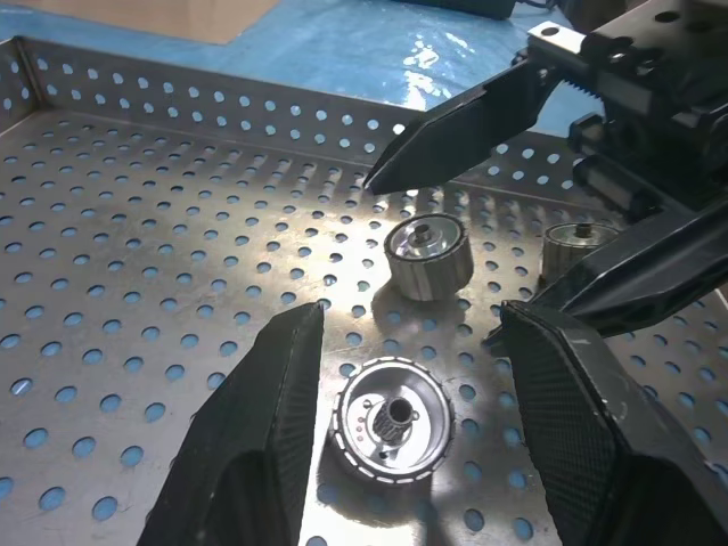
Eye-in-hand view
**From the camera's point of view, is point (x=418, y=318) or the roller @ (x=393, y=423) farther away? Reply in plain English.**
Point (x=418, y=318), it's more distant.

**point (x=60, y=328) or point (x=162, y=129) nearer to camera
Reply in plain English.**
Closer: point (x=60, y=328)

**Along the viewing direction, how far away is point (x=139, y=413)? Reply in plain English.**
About 140 millimetres from the camera.

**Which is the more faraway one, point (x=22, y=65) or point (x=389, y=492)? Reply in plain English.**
Point (x=22, y=65), I'd say.

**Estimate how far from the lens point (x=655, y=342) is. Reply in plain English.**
182 millimetres from the camera.

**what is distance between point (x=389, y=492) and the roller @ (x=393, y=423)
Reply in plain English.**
That's roughly 26 millimetres.

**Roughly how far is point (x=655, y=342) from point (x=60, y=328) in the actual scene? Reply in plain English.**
Straight line: 231 millimetres.

